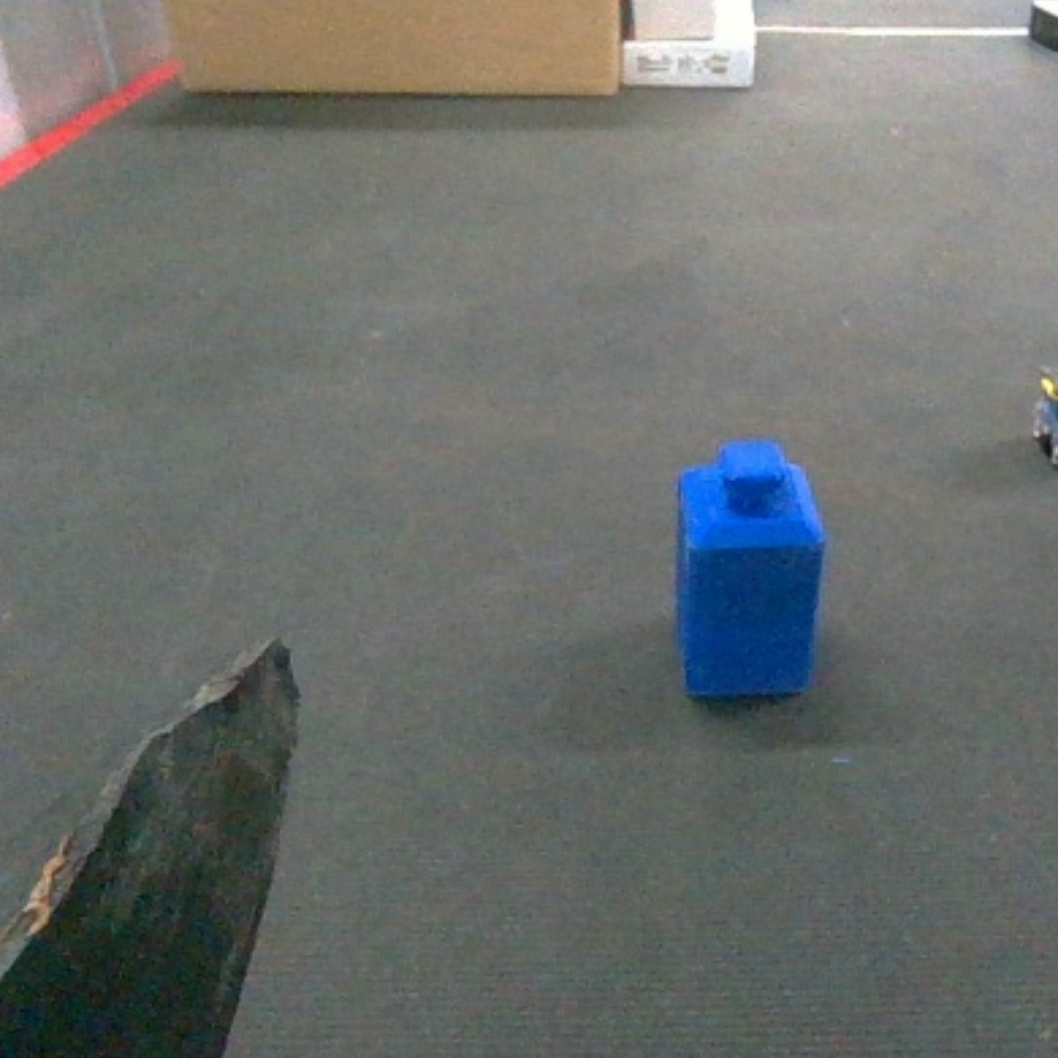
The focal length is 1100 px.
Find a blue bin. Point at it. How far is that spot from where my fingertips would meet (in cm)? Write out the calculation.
Where the fingertips would meet: at (735, 682), depth ≈ 10.0 cm
Blue bin: at (752, 543), depth ≈ 36.0 cm
Ahead = object depth − fingertip depth = 36.0 − 10.0 = 26.0 cm
Right of the fingertips ≈ 2.8 cm
Down from the fingertips ≈ 1.3 cm
Total distance = √(ahead² + right² + down²) = √(26.0² + 2.8² + 1.3²) = 26.2 cm
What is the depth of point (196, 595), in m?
0.448
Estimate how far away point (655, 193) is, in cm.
88.2
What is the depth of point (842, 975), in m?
0.308
